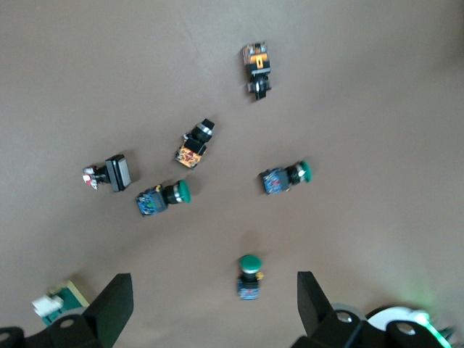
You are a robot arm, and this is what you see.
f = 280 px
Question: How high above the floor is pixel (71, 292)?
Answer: 0.017 m

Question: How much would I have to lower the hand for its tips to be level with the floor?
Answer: 0.303 m

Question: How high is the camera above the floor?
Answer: 0.443 m

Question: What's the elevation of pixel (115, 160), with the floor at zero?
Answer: 0.029 m

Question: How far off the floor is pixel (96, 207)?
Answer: 0.000 m

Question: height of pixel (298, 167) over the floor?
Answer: 0.021 m

